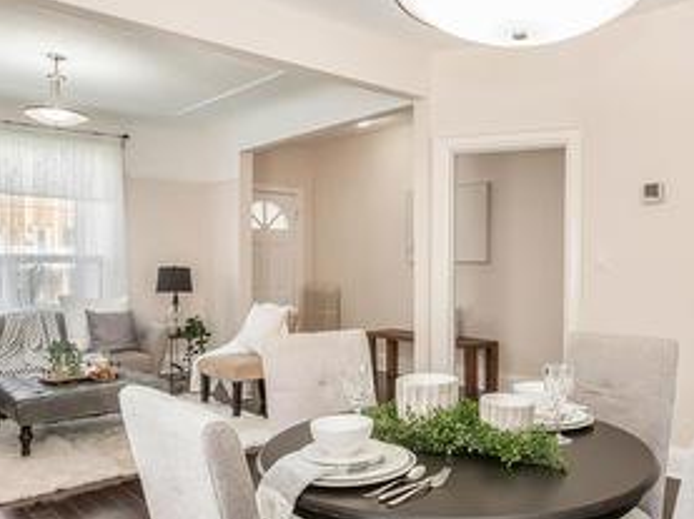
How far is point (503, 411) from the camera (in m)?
1.699
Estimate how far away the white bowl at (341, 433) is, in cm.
145.1
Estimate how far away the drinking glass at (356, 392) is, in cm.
184.8
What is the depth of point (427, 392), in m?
1.824
